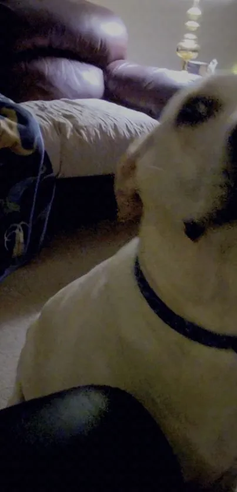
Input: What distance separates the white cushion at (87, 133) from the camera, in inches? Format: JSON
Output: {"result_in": 144.4}
